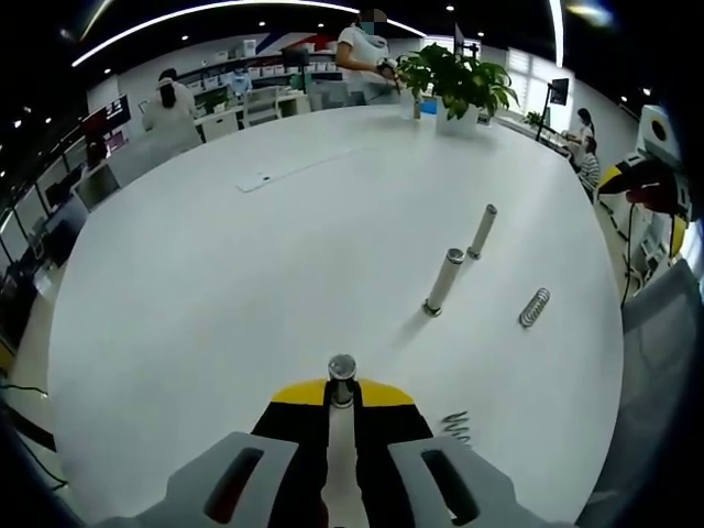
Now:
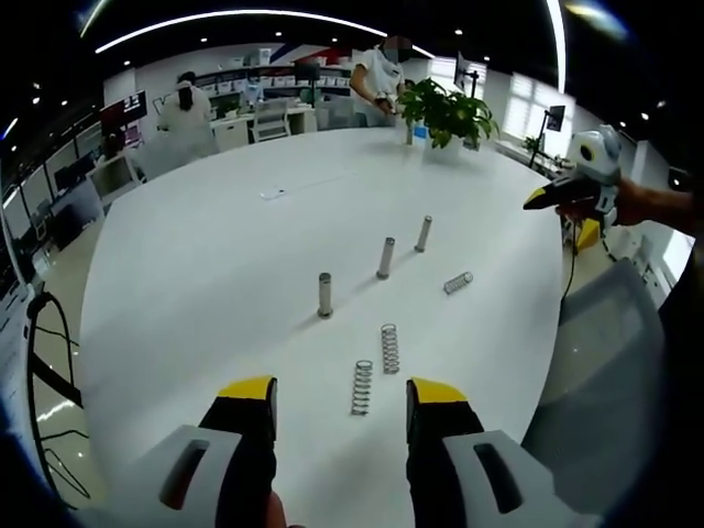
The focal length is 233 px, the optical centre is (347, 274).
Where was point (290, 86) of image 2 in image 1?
[280, 75]
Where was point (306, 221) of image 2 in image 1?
[302, 219]
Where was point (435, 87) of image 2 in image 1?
[442, 52]
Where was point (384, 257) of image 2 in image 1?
[441, 281]
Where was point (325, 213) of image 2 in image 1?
[329, 205]
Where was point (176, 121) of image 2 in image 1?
[159, 120]
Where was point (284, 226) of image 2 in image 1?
[270, 229]
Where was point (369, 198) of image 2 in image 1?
[386, 180]
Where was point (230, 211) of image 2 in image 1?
[200, 214]
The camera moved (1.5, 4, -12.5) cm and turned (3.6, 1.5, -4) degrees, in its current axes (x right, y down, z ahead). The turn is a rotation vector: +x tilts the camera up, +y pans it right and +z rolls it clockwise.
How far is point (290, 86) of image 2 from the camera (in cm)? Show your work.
In image 1: (280, 75)
Lens distortion: too large to triangulate
Depth by eye: about 407.4 cm
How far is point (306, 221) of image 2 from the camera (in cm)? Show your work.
In image 1: (302, 219)
Lens distortion: small
Corrected for the turn = (302, 219) rotated by (-3.6, -1.5, 4) degrees = (300, 231)
Disparity in y = 231 - 221 = 10 px
Pixels from centre = 231 - 274 = -43 px
Depth = (focal length * move down - pixels from centre * move ahead) / disparity = (233 * 4 - (-43) * (-12.5)) / 10 = (932 - 537.5) / 10 = 394.5 / 10 = 39.5 cm
